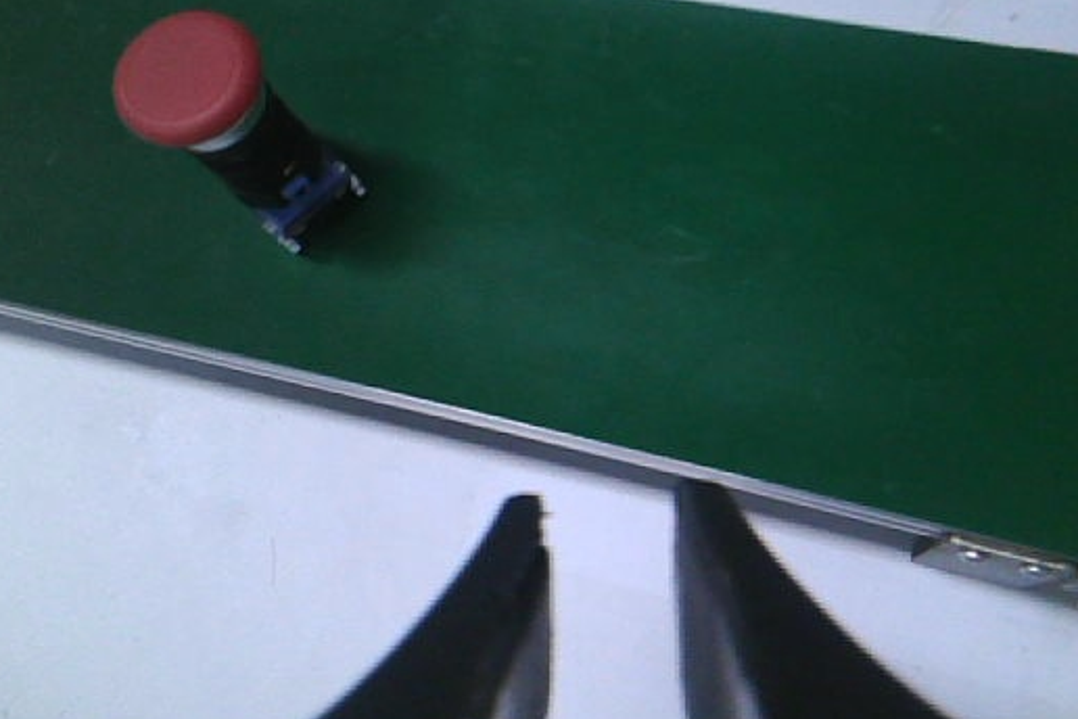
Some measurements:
(1) Before the grasp: does the red button fit within a 6 cm grip aperture?
Solution: Yes.
(2) camera to the red button distance pls
Solution: Around 23.8 cm.
